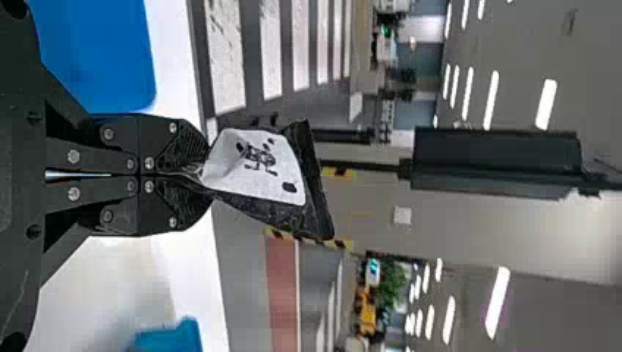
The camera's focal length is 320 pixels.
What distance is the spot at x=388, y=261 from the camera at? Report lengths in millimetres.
8339 millimetres.
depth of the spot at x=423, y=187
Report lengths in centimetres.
167 centimetres.
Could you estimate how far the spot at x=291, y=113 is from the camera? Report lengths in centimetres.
323 centimetres.
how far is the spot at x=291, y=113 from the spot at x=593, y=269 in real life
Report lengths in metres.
2.70 metres.
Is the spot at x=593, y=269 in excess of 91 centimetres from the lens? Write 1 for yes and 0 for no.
1
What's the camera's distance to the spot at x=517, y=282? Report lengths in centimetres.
372 centimetres.
